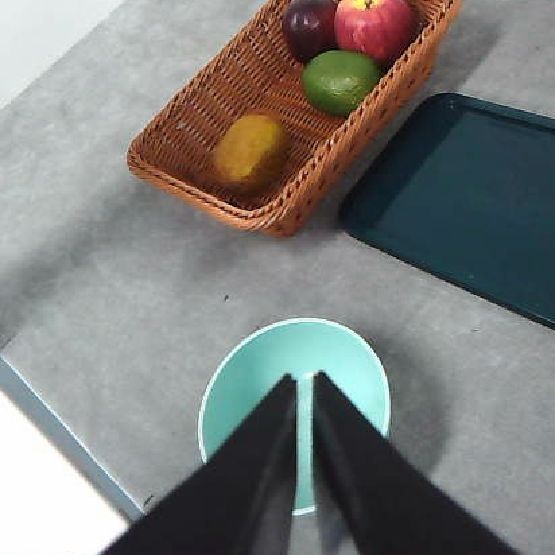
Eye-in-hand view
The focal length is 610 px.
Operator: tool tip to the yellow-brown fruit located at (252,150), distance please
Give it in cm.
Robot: 39.8 centimetres.
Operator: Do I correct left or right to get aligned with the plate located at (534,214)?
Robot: Right.
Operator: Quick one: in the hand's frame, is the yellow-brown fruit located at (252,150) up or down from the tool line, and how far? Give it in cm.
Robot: Down: 3.5 centimetres.
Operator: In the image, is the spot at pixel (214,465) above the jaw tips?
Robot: No.
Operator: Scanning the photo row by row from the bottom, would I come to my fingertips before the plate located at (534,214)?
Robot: Yes.
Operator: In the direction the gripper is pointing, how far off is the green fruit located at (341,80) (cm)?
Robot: 42.1 centimetres.
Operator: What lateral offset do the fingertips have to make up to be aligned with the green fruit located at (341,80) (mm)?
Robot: Right: 33 millimetres.
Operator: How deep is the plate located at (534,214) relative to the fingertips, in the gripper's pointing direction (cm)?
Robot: 31.5 centimetres.
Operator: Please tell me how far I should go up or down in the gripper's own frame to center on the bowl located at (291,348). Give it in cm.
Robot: Down: 13.7 centimetres.
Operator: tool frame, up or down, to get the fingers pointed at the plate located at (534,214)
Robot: Down.
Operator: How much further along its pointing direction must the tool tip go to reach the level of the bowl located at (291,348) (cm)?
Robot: 24.8 centimetres.
